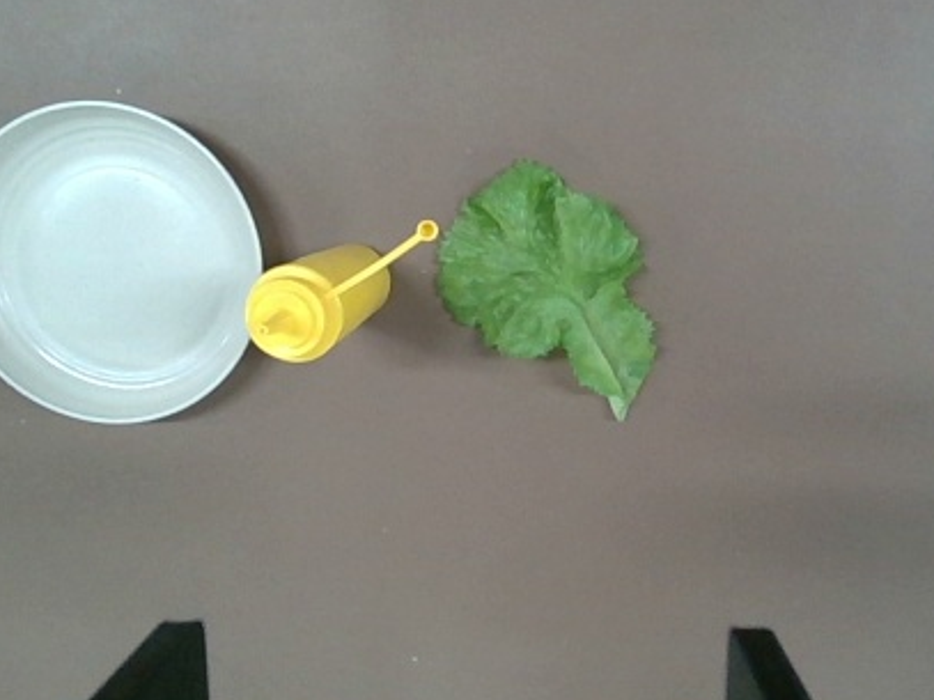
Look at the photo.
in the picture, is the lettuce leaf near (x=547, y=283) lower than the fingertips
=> No.
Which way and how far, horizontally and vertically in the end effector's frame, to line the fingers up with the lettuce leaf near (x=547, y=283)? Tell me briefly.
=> Go 0.9 inches to the right and 1.6 inches up.
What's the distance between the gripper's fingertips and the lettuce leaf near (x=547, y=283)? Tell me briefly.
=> 15.5 inches, roughly.
